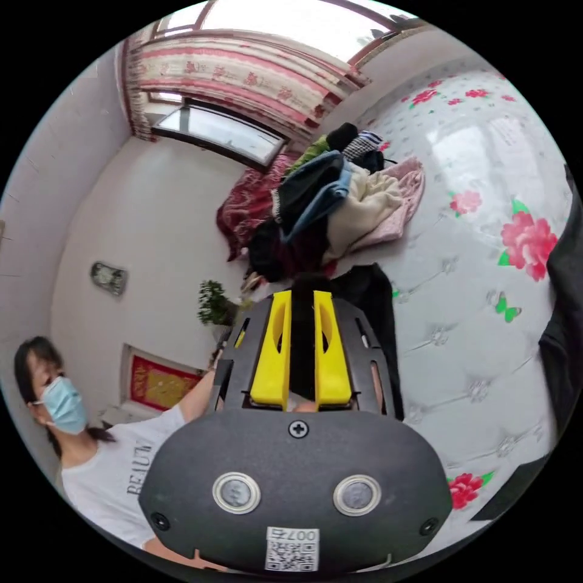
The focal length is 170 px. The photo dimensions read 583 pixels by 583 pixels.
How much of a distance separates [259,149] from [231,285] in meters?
1.872

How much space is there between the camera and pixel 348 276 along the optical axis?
54.8 cm

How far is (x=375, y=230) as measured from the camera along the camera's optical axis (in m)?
0.482

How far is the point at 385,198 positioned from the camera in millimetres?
455

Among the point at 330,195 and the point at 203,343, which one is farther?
the point at 203,343

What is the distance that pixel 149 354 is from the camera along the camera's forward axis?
6.083 ft

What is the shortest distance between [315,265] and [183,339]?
207.2 cm

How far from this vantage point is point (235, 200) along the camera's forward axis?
1.732 meters

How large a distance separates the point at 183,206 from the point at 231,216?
85.4 centimetres

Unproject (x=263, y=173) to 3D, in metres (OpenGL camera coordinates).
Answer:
(-0.376, 1.517, -1.755)

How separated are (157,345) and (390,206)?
8.860 feet

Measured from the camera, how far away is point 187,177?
179.7 centimetres

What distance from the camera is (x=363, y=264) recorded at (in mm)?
543

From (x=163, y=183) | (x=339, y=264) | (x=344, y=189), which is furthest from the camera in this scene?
(x=163, y=183)

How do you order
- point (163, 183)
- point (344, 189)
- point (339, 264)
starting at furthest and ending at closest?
1. point (163, 183)
2. point (339, 264)
3. point (344, 189)

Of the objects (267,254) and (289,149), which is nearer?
(267,254)

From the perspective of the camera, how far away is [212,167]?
192.7 centimetres

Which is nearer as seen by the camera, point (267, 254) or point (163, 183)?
point (267, 254)

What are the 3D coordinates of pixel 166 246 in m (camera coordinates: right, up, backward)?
(-1.661, 0.671, -1.796)

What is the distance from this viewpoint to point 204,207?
1962 mm

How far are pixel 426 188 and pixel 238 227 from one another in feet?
5.978

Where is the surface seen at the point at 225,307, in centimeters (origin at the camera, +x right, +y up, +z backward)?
(-71.8, -9.9, -169.2)

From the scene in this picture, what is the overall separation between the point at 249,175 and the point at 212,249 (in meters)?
1.071
